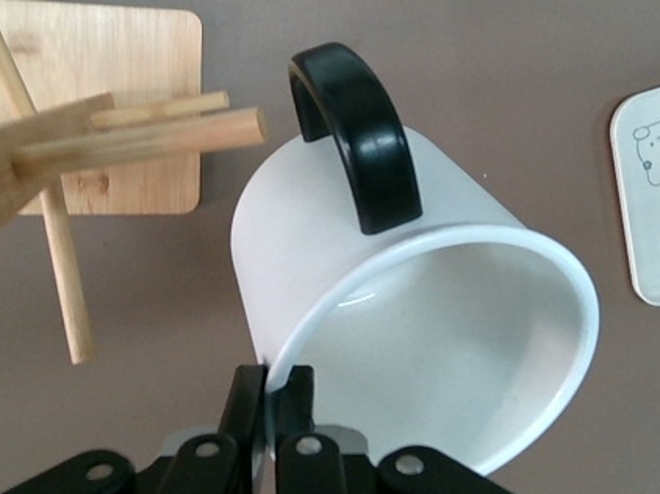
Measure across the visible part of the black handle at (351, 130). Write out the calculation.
Actual size ≈ 5.0 cm
Opposite edges: (319, 48), (391, 229)
Apparent size = √((391 − 319)² + (229 − 48)²) = 195 px
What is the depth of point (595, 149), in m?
0.572
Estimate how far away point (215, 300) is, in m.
0.518
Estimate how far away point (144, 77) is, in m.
0.470
